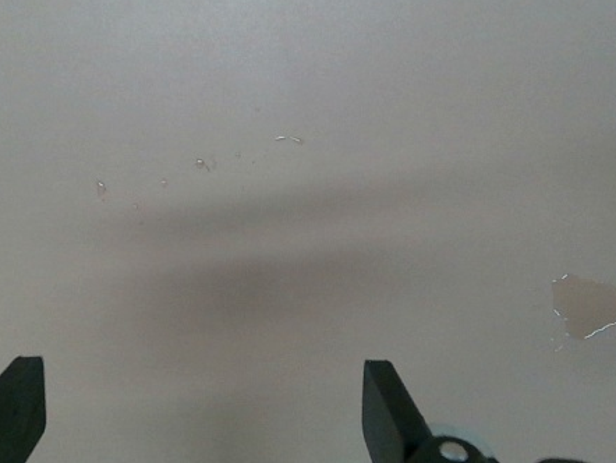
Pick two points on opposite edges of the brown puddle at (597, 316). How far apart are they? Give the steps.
True size ≈ 5.4 cm
Edge pixels: (593, 335), (606, 285)
Apparent size = √((606 − 593)² + (335 − 285)²) = 52 px
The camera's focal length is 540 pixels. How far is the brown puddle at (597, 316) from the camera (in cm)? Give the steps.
Distance from the camera = focal length × true size ÷ apparent size = 540 × 5.4 ÷ 52 = 56.1 cm
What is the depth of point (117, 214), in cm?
54.8
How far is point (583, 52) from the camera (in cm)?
50.4
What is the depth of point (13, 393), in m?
0.13
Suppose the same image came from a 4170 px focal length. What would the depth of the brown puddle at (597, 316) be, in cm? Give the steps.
Distance from the camera = focal length × true size ÷ apparent size = 4170 × 5.4 ÷ 52 = 433.0 cm
